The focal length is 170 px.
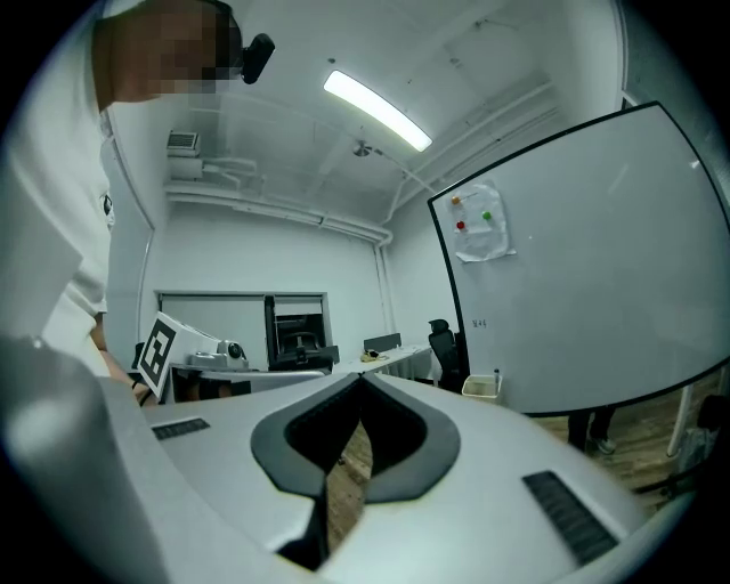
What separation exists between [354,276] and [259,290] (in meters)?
1.478

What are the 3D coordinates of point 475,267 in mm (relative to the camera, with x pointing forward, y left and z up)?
(552, -396, 84)

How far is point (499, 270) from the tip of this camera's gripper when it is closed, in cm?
60.9

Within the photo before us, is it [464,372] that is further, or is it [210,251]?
[210,251]

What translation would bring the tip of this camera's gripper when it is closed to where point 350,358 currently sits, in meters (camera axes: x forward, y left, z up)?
(2.338, 0.193, -0.951)

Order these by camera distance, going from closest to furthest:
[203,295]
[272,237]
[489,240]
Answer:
[489,240], [203,295], [272,237]

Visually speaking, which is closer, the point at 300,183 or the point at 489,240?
the point at 489,240

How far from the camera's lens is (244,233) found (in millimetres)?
1985

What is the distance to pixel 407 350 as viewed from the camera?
8.123 feet

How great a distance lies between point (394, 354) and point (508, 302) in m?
2.085

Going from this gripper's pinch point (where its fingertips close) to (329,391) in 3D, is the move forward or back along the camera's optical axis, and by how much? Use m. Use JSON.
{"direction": "back", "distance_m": 0.025}

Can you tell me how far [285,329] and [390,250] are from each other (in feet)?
7.674

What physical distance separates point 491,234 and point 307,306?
232.8 cm

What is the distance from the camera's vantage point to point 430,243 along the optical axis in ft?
8.749

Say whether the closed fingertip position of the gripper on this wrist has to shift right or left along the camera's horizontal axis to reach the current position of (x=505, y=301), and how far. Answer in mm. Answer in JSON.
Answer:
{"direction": "right", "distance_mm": 471}

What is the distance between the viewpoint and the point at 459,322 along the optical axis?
59.4 cm

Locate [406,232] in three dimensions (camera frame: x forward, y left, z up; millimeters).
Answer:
(3018, -777, 1080)

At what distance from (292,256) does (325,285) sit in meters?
0.648

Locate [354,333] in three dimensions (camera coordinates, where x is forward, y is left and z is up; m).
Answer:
(2.605, 0.156, -0.659)

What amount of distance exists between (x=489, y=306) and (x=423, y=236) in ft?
8.259

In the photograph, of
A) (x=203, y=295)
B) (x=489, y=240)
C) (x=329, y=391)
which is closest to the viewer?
(x=329, y=391)

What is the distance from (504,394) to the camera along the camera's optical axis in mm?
440

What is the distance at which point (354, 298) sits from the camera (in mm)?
2779

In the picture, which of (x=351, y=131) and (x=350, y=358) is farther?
(x=350, y=358)

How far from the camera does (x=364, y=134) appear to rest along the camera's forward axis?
175.9cm

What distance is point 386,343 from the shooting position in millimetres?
2693

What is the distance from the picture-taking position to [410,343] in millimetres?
2906
